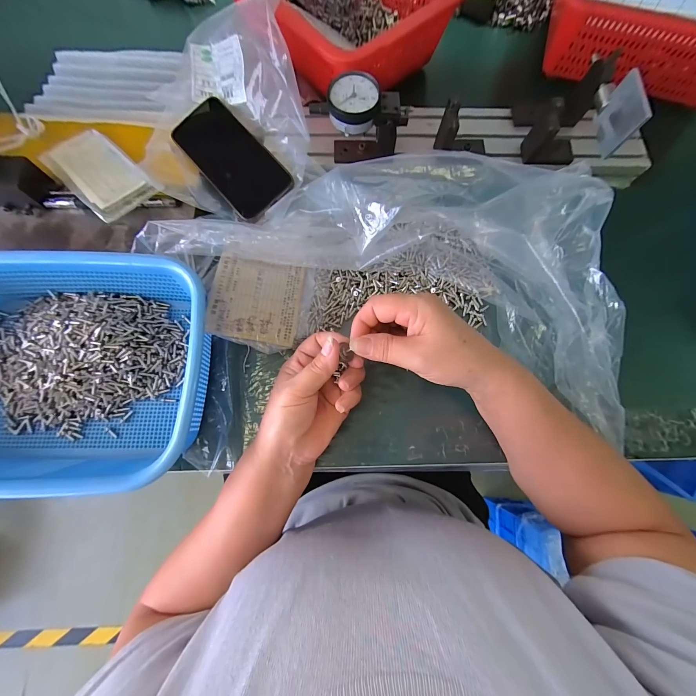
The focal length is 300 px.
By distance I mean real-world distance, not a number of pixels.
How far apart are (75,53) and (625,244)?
39.66 inches

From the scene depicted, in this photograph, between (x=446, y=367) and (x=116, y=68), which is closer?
(x=446, y=367)

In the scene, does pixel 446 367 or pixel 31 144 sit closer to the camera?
pixel 446 367

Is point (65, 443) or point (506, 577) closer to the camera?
point (506, 577)

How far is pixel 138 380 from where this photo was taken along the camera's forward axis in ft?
1.013

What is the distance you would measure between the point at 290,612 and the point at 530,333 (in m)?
0.334

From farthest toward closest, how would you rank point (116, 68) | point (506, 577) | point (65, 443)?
point (116, 68), point (65, 443), point (506, 577)

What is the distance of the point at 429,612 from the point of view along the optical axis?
177 mm

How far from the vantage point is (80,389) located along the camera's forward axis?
296 mm

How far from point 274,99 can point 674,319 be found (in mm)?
719

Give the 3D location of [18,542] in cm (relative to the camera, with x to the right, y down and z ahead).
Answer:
(-106.6, 62.9, 95.8)

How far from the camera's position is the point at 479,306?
1.142ft

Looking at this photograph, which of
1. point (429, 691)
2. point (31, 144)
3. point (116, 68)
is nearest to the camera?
point (429, 691)

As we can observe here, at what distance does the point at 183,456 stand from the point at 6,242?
33.3 cm

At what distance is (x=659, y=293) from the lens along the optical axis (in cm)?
54.7

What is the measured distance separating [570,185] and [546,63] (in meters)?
0.307

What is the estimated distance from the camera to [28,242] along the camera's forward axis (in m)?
0.345

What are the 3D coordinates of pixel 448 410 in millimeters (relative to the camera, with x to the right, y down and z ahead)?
(110, 68, 322)

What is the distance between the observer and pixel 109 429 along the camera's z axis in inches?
12.16

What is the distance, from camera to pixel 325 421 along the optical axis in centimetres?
28.0

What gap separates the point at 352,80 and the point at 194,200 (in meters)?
0.216

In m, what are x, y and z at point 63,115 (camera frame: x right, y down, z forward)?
(-0.358, -0.292, 0.372)

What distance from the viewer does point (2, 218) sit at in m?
0.343
